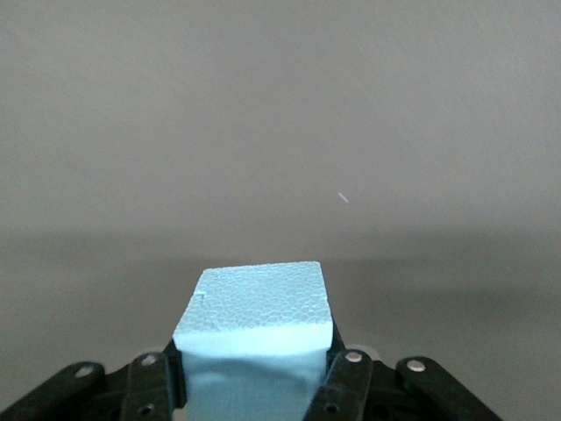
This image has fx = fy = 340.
Find the blue block. Give the pixel, then the depth in cm. Write "unknown" for anything that's not in the picture.
Answer:
(256, 303), 13.5cm
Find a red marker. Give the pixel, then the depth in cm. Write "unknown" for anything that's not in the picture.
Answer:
unknown
Give me the depth of the spot at (35, 85).
Answer:
28.2cm
What's the depth to the spot at (448, 181)?
Answer:
29.4cm
